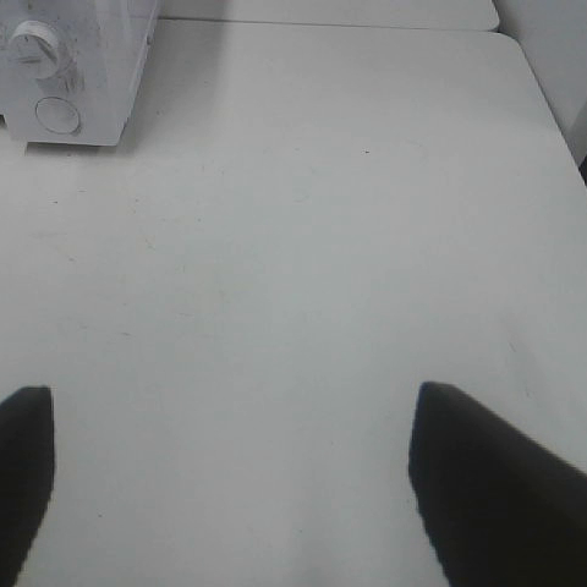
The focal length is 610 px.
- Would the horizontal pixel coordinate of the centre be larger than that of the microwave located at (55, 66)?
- yes
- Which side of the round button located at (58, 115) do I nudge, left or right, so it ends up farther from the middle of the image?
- right
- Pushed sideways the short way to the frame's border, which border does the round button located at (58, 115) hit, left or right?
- left
